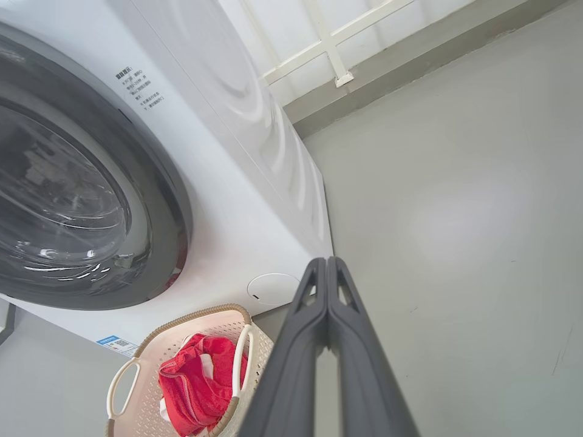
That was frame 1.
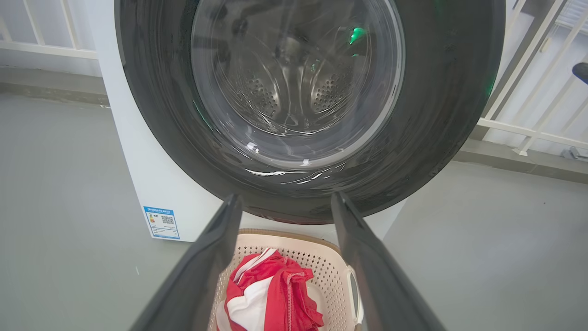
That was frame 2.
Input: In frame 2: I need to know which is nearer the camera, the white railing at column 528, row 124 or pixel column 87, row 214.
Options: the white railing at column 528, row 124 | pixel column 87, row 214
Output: pixel column 87, row 214
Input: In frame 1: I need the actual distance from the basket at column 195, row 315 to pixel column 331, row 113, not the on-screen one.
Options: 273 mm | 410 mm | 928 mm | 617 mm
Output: 928 mm
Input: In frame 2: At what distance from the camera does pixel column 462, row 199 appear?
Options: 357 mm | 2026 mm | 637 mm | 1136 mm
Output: 1136 mm
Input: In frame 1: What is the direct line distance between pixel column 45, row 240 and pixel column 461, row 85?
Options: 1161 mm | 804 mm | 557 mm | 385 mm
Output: 1161 mm
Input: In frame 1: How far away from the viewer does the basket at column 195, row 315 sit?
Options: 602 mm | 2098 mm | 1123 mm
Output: 602 mm
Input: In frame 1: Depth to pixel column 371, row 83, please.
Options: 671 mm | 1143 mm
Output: 1143 mm
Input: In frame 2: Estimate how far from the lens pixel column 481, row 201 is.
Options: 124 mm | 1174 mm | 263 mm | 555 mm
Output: 1174 mm
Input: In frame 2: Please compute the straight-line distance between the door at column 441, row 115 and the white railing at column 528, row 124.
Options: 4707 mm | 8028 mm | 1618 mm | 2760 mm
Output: 1618 mm
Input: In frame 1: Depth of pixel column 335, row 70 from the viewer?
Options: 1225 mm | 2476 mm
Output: 1225 mm
